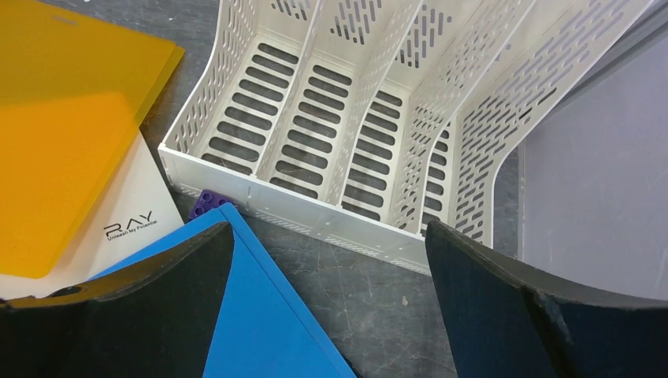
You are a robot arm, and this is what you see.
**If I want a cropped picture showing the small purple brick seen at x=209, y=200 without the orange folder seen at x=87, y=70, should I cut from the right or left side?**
Left

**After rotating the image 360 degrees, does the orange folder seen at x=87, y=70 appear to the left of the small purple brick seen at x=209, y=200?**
Yes

